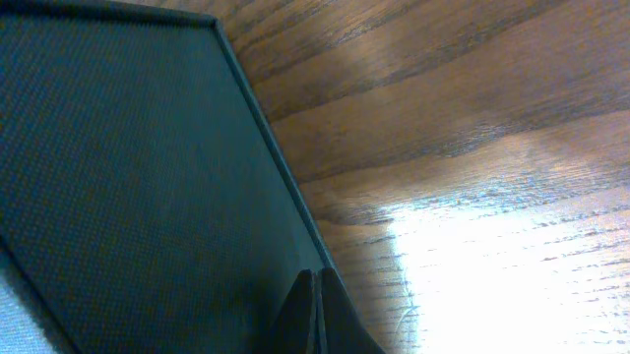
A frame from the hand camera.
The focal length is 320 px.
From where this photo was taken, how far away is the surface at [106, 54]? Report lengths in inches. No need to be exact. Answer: 3 inches.
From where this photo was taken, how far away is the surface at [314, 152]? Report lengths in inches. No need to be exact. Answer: 5 inches.
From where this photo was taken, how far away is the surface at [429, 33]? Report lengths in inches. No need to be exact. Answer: 3 inches.
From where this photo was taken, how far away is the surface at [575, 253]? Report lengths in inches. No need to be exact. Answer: 4 inches.
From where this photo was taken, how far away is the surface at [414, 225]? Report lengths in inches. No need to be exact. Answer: 4 inches.
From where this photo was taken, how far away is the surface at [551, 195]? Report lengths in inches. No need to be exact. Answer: 3 inches.
